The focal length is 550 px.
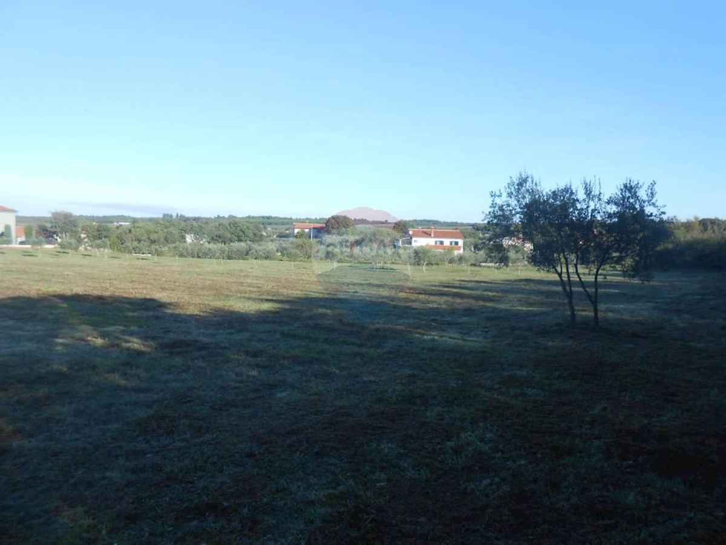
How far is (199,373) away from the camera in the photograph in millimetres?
9219

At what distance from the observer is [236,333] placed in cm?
1381

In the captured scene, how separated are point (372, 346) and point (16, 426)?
7.64m

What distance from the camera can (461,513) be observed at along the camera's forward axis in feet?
14.0

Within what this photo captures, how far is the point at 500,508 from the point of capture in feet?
14.3

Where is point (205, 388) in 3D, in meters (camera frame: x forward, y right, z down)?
(8.20, -2.36, 1.74)

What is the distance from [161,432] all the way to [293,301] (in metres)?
16.4

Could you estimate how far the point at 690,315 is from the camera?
768 inches

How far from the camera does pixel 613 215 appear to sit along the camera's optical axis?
14.0 metres

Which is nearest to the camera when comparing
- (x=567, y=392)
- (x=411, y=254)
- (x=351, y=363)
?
(x=567, y=392)

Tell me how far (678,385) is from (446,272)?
3779cm

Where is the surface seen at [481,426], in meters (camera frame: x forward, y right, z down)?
(6.57, 1.43, 1.84)

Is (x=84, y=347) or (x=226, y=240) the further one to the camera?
(x=226, y=240)

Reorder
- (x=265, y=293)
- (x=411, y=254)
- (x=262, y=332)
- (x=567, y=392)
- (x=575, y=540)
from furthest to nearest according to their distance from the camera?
(x=411, y=254) > (x=265, y=293) > (x=262, y=332) > (x=567, y=392) > (x=575, y=540)

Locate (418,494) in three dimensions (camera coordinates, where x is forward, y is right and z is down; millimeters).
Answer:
(4613, 473, 1873)

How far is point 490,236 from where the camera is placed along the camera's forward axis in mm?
15398

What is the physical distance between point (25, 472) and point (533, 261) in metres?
12.9

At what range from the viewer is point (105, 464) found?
5164 millimetres

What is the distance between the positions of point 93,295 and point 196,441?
1807 cm

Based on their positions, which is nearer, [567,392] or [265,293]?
[567,392]

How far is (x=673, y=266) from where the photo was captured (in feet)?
155

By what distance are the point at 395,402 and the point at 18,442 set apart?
4.49 metres

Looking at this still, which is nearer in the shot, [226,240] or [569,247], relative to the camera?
[569,247]
